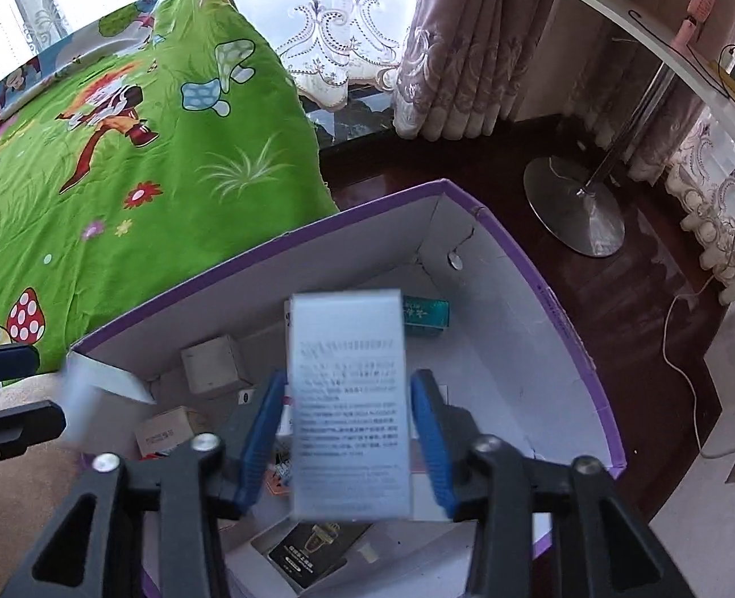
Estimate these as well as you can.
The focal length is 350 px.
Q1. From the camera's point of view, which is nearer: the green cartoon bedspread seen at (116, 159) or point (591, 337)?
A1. The green cartoon bedspread seen at (116, 159)

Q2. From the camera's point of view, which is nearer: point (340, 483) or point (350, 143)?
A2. Point (340, 483)

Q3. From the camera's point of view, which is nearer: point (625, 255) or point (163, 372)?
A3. Point (163, 372)

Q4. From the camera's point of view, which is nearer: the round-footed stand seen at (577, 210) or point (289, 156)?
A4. Point (289, 156)

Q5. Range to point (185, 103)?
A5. 9.6 in

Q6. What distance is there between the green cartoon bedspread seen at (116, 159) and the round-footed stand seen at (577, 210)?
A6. 48.0 in

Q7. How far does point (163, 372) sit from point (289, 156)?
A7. 8.3 in

